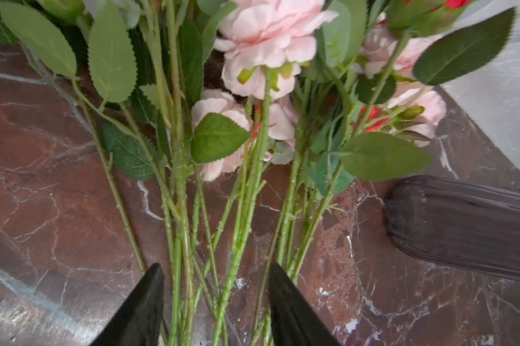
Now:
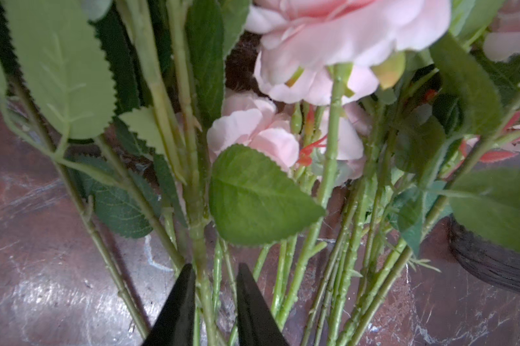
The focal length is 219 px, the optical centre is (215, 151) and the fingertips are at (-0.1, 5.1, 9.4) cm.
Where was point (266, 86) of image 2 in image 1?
[228, 82]
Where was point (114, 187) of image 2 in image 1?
[129, 138]
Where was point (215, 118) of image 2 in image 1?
[196, 100]
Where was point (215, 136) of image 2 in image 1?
[196, 112]
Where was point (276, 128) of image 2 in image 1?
[233, 110]
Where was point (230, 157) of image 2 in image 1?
[204, 121]
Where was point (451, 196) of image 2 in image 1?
[341, 155]
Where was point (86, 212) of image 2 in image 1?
[108, 163]
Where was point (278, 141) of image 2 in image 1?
[235, 118]
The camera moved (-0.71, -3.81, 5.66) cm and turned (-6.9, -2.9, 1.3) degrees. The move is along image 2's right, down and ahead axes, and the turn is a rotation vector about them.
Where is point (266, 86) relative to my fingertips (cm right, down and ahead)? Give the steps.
Match in image 1: (228, 82)
Lens distortion: small, but non-square pixels can throw off triangulation
Depth ≈ 9.9 cm
Right of the camera = (x − centre x) × depth / focal length = (266 − 215) × 9.9 / 219 = 2.3 cm
Down from the camera = (y − centre y) × depth / focal length = (86 − 151) × 9.9 / 219 = -2.9 cm
Offset = (right, down, depth) − fingertips = (2.3, -2.9, 9.9) − (-0.1, 5.1, 9.4) = (2.4, -8.0, 0.5) cm
Between the fingers? no
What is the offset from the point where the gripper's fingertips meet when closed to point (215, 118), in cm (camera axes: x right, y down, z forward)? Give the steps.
Match in image 1: (196, 100)
Lens distortion: small
With the camera's turn undone = (196, 100) rotated by (6.9, 2.9, -1.3) degrees = (205, 72)
Parallax in y = 72 − 118 = -46 px
Pixels from centre = 72 − 151 = -79 px
Depth = (focal length × move down − pixels from centre × move ahead) / parallax = (219 × (-3.81) − (-79) × 5.66) / (-46) = (-834.39 − (-447.14)) / (-46) = -387.25 / (-46) = 8.4 cm
Right of the camera = (x − centre x) × depth / focal length = (215 − 215) × 8.4 / 219 = 0.0 cm
Down from the camera = (y − centre y) × depth / focal length = (118 − 151) × 8.4 / 219 = -1.3 cm
Offset = (right, down, depth) − fingertips = (0.0, -1.3, 8.4) − (-0.1, 5.1, 9.4) = (0.1, -6.4, -1.0) cm
Between the fingers? no
